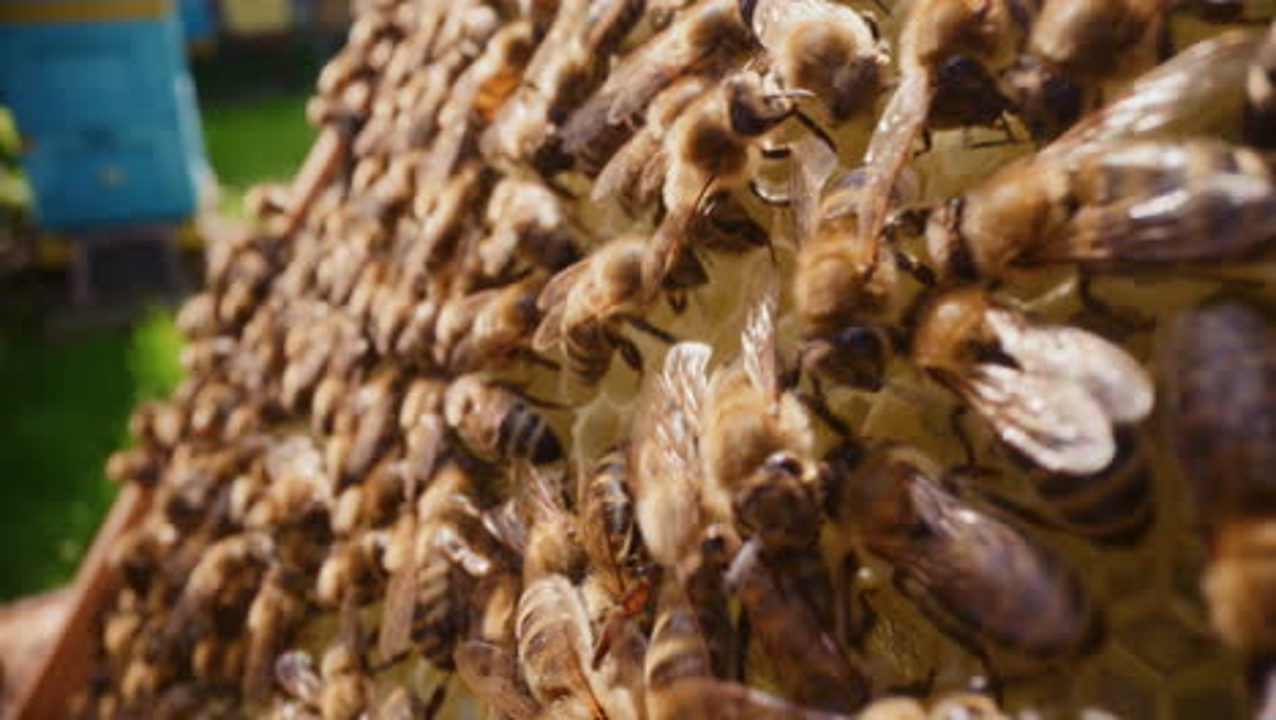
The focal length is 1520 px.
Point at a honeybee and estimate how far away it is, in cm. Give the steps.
Location: (961, 560)
Edges: (841, 475), (1089, 647)
Size in pixels = √((1089 - 841)² + (647 - 475)²) = 302 px
Physical size ≈ 1.2 cm
Depth = focal length · physical size / size in pixels = 1520 · 1.2 / 302 = 6.0 cm
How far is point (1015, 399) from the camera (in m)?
0.06
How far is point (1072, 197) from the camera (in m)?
0.06
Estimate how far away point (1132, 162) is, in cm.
5.9
